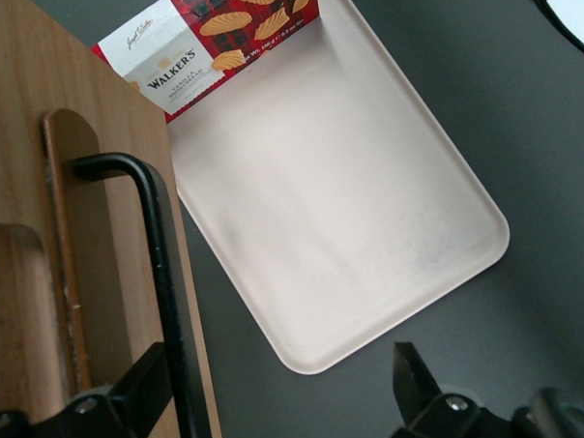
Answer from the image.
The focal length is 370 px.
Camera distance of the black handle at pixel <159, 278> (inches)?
5.3
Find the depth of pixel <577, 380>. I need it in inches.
13.9
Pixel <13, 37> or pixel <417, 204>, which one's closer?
pixel <13, 37>
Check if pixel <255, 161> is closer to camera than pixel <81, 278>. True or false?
False.
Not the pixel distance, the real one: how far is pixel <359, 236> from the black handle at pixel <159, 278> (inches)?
11.0
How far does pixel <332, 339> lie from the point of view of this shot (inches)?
15.2
